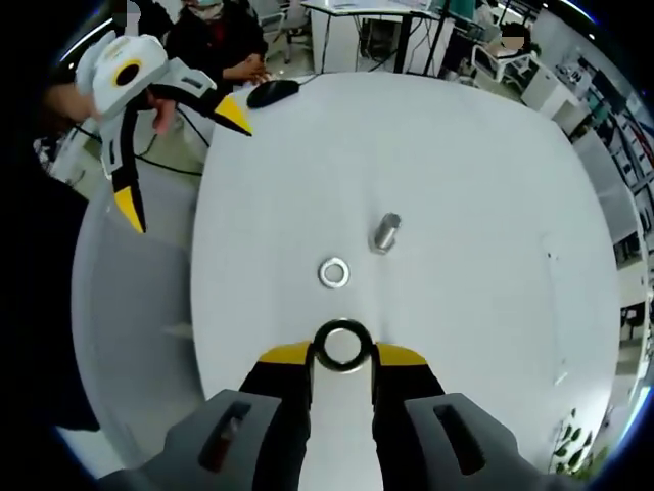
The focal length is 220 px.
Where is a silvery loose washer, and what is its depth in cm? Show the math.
Location: (324, 269)
Opposite edges: (318, 273), (349, 273)
Size in pixels = 349 - 318 = 31 px
True size ~ 3.7 cm
Distance from the camera = focal length * true size / size in pixels = 220 * 3.7 / 31 = 26.3 cm
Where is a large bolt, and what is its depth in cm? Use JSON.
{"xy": [385, 232], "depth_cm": 21.2}
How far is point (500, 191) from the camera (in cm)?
28.5
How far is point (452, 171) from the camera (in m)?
0.293
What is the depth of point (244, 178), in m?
0.292
